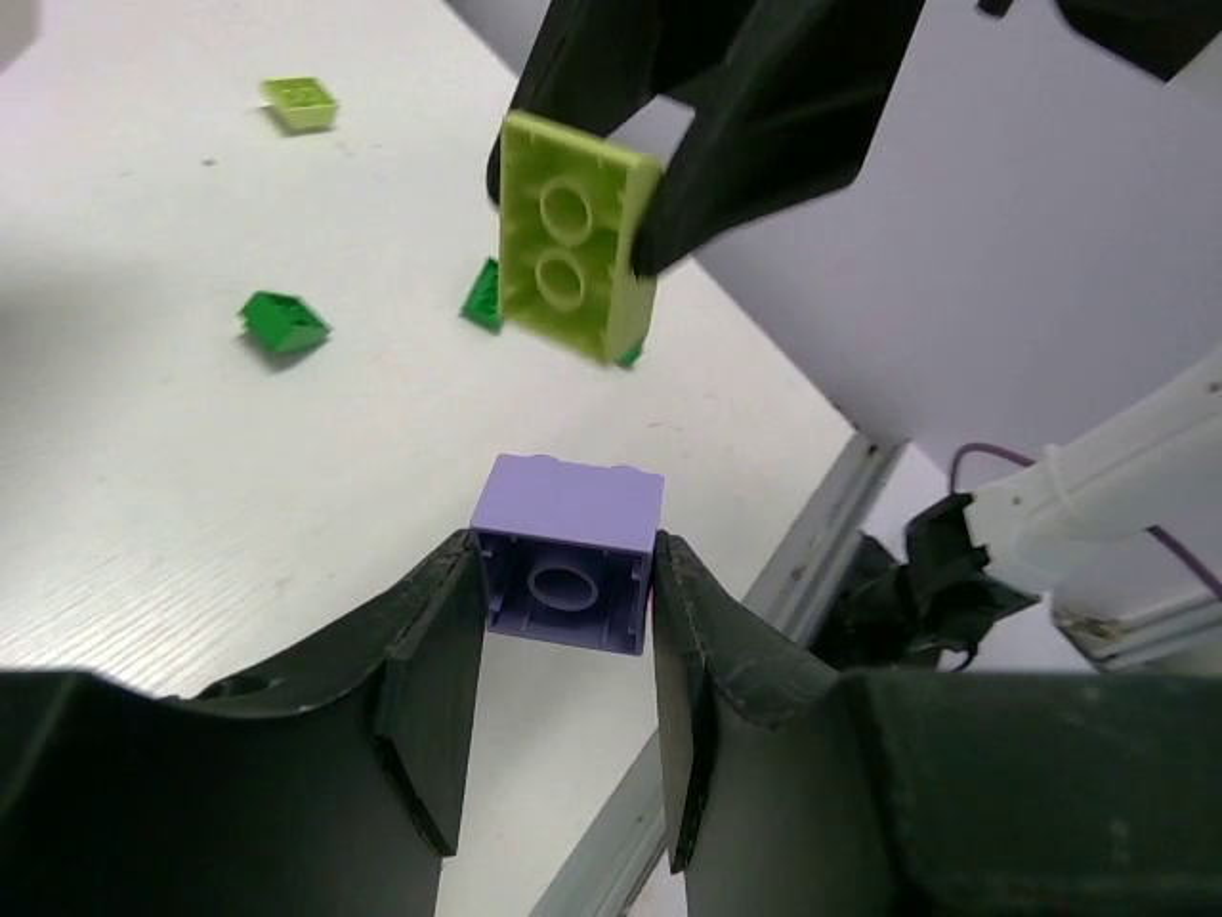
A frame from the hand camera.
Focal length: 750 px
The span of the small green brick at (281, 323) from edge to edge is 4.4 centimetres.
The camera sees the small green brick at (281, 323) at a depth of 43.6 centimetres.
